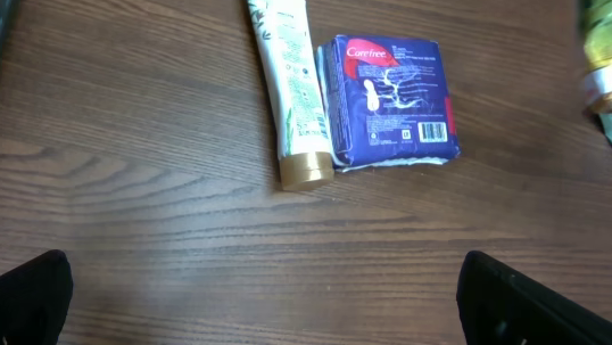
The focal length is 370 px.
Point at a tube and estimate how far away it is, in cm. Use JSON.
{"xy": [278, 14], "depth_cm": 36.4}
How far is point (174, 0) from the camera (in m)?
0.37
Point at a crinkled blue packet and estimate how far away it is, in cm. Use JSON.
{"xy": [387, 104], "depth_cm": 34.1}
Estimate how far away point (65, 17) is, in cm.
33.8
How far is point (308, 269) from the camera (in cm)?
34.2
